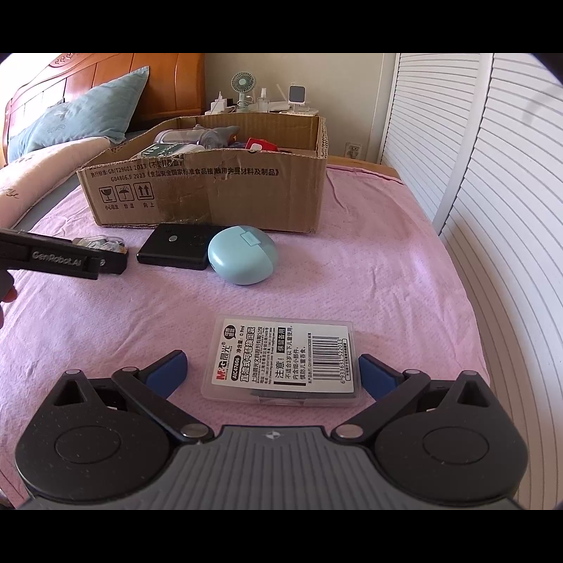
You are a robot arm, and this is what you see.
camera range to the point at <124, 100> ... 71.7 centimetres
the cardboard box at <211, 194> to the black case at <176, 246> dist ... 5.5 centimetres
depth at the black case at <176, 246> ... 21.0 centimetres
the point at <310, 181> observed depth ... 19.1 centimetres
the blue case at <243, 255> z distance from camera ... 18.7 centimetres
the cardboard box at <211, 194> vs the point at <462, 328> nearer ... the point at <462, 328>
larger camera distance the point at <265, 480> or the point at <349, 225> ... the point at <349, 225>
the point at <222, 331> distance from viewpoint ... 15.5 centimetres
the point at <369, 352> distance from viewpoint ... 15.7 centimetres
